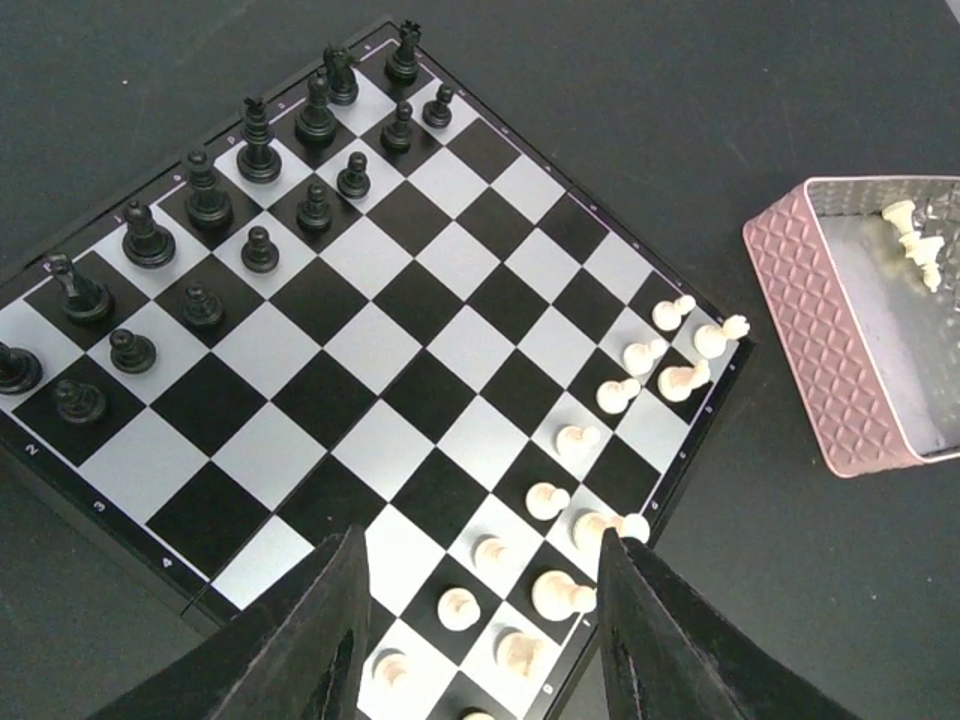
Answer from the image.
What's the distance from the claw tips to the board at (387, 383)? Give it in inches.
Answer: 6.7
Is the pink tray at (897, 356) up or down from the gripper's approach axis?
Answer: down
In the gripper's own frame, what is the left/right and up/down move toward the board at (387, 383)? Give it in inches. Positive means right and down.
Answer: -1.7, 1.9
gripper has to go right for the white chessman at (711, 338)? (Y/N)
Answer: Y
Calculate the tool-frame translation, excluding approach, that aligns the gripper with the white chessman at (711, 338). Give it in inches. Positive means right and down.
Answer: 4.7, 2.0
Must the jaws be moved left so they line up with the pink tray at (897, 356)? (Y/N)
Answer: N
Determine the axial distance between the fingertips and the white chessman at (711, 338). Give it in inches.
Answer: 8.6
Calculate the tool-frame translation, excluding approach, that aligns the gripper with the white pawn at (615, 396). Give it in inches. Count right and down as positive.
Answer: 2.4, 2.6
